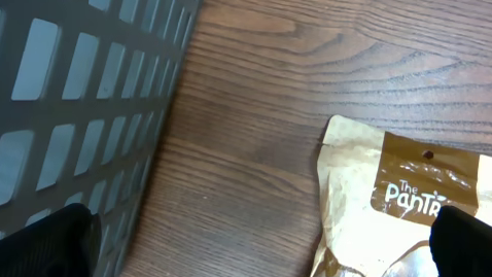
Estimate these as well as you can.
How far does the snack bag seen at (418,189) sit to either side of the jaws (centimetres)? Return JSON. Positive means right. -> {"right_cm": 11.7}
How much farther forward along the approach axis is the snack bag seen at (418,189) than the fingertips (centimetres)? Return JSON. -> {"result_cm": 11.6}
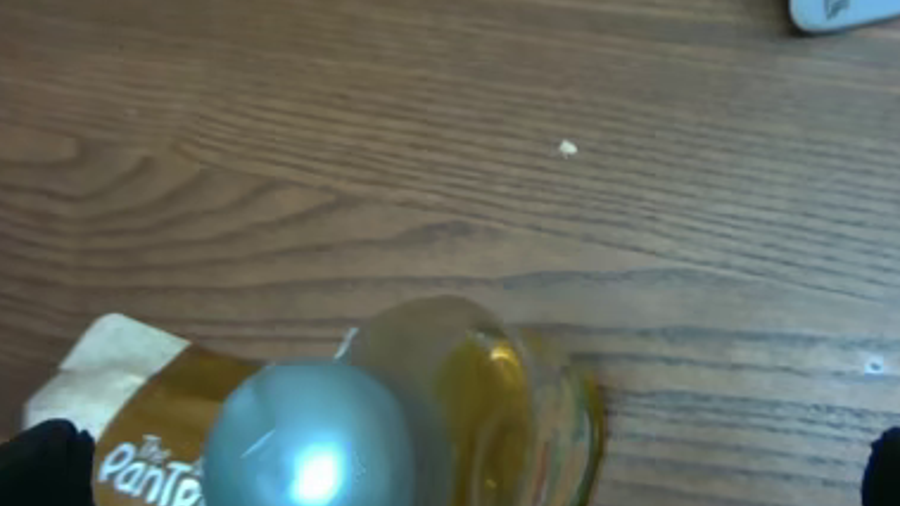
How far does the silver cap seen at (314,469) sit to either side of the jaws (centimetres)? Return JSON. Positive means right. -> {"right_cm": -2.2}
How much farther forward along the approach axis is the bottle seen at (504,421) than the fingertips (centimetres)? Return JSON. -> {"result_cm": 3.8}
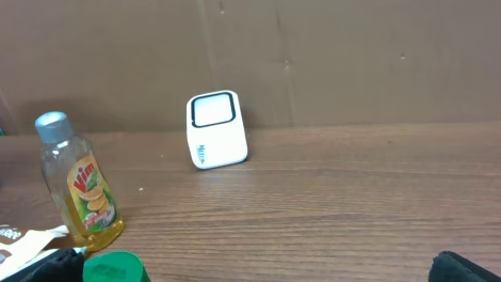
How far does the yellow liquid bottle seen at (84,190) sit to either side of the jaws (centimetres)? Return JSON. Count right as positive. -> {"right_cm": -20.4}
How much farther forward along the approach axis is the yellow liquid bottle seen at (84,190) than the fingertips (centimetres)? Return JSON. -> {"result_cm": 25.3}
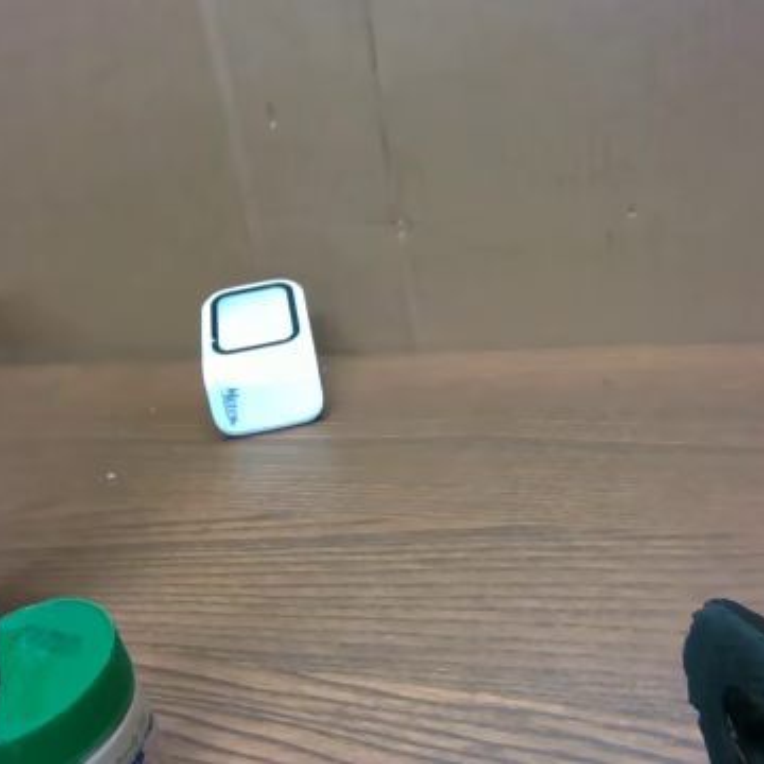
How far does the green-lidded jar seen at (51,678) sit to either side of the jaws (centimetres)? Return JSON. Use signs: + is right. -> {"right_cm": -10.7}
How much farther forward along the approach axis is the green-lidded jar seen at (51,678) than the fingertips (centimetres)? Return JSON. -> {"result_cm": 10.0}
